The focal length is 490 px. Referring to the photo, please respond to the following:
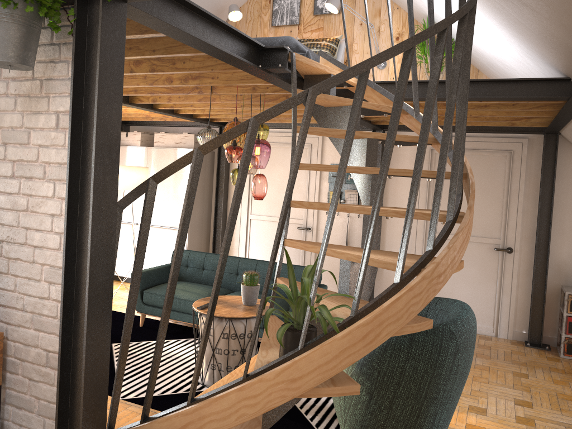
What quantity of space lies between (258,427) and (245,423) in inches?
2.4

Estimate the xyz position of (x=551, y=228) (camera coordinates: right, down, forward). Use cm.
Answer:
(289, 38, 539)

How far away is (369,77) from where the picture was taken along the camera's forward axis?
6282 millimetres

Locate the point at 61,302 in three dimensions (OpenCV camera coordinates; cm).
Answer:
(-87, 42, 191)

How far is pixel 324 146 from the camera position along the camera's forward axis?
6567 mm

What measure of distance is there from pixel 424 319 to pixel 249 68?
176 centimetres

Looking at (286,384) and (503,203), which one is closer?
(286,384)

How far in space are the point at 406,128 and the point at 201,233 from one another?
317 centimetres

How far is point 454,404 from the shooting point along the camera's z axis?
2983mm

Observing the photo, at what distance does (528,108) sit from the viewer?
4.08 meters

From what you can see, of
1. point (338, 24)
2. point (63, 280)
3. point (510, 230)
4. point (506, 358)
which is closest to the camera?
point (63, 280)

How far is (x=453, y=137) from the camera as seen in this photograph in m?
5.89

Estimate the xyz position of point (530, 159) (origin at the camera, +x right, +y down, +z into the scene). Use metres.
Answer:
(2.77, -0.38, 5.59)

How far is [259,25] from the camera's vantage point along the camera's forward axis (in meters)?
6.89

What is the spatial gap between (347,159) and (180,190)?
510 centimetres

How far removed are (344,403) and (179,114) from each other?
4088 millimetres

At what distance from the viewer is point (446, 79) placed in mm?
3096

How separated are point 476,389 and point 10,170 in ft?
12.8

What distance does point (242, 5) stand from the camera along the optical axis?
23.0 ft

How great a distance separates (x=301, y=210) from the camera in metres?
6.70

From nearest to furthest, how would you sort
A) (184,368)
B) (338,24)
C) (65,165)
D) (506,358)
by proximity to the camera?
(65,165)
(184,368)
(506,358)
(338,24)

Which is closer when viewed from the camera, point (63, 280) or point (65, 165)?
point (63, 280)

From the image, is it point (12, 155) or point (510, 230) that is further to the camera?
point (510, 230)
